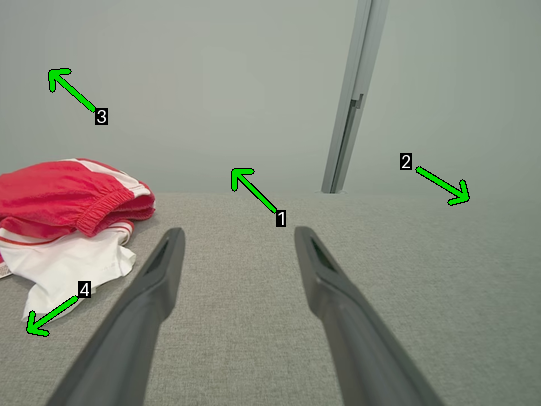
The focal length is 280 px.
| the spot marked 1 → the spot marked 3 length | 481 mm. |
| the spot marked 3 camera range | 581 mm. |
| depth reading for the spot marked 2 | 536 mm. |
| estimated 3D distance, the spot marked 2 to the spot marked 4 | 661 mm. |
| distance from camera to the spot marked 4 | 197 mm. |
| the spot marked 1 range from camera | 754 mm. |
